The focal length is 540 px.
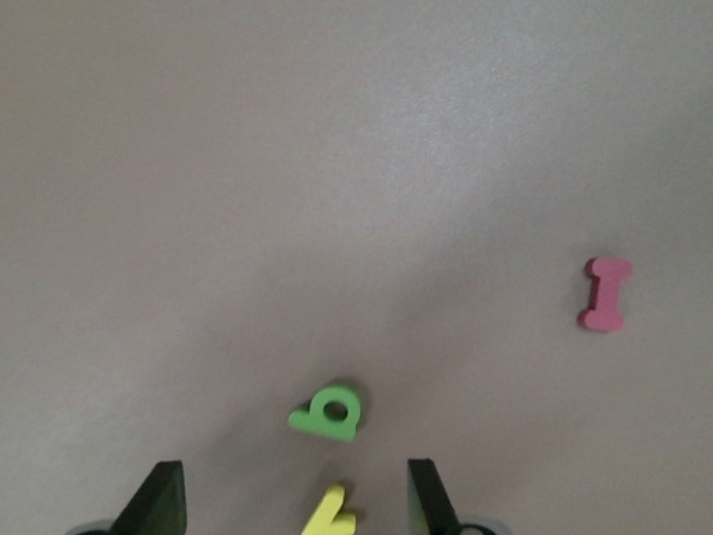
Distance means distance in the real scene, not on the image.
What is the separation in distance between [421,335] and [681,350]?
11.6cm

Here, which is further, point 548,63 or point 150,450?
point 150,450

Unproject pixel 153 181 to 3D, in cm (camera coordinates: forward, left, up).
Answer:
(25.1, 9.6, 4.1)

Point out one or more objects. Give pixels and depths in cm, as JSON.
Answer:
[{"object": "yellow letter", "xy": [330, 525], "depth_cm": 25.1}, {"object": "loose green letter", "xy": [328, 413], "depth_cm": 25.5}]

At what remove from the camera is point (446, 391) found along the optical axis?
252 mm

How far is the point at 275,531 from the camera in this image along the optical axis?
260mm

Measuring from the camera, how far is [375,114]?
245mm

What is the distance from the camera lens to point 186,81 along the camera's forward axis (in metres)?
0.25

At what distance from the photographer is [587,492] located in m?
0.25

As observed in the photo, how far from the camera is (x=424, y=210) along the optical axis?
247 mm

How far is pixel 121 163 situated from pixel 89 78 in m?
0.04

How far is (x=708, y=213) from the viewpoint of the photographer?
241 millimetres

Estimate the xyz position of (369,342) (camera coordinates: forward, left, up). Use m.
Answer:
(0.252, -0.006, -0.035)

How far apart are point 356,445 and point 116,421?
0.395 ft

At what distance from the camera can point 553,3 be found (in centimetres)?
23.8

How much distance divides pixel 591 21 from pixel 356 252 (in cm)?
14.2
